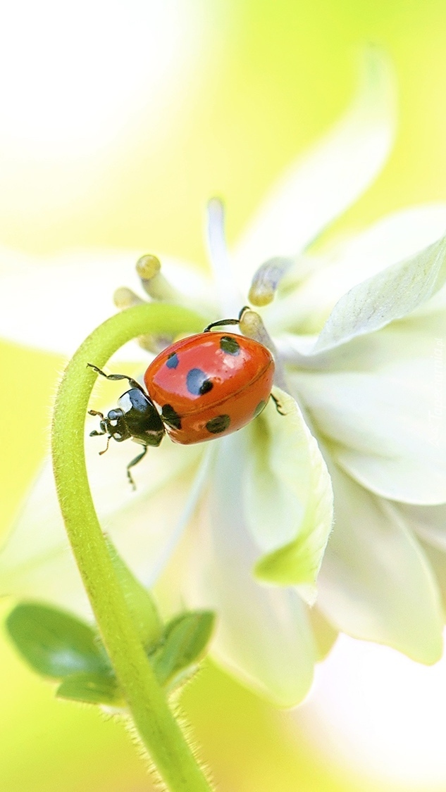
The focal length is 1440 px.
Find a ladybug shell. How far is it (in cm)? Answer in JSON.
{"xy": [209, 385], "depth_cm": 6.3}
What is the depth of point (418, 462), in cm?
6.3
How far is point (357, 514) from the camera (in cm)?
6.6
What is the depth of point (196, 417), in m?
0.063
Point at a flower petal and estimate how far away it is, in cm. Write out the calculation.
Location: (242, 601)
Endpoints: (218, 442), (282, 705)
Size in the image = sqrt((282 - 218)^2 + (705 - 442)^2) = 271 px
Real size ≈ 1.3 cm
Depth = focal length * real size / size in the image = 1440 * 1.3 / 271 = 6.9 cm
